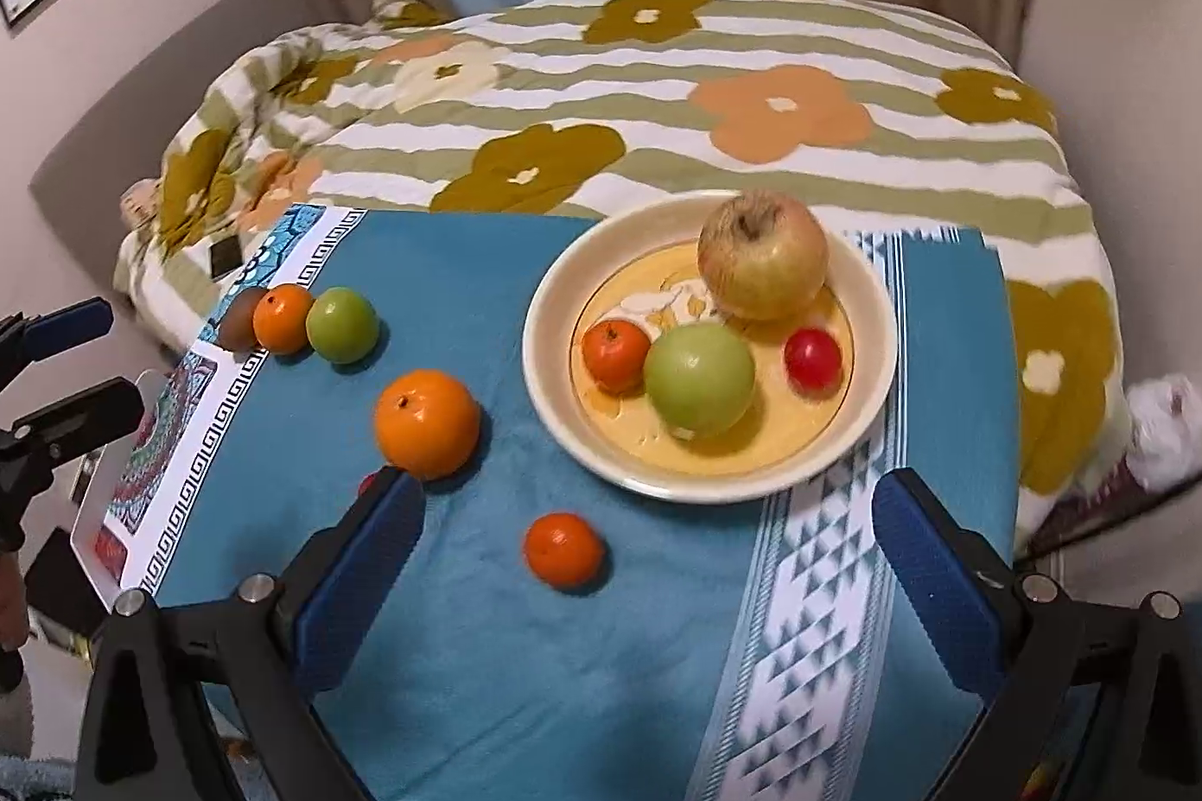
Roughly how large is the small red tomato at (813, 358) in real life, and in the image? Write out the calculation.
Actual size ≈ 3.3 cm
Edge pixels: (813, 328), (813, 393)
Size in pixels = 393 − 328 = 65 px
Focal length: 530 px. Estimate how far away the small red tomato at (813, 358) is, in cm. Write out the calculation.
Distance from the camera = focal length × actual size / size in pixels = 530 × 3.3 / 65 = 26.9 cm
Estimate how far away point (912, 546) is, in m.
0.086
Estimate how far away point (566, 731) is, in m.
0.186
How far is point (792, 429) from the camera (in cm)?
25.9
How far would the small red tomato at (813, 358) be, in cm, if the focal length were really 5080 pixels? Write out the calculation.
Distance from the camera = focal length × actual size / size in pixels = 5080 × 3.3 / 65 = 257.9 cm
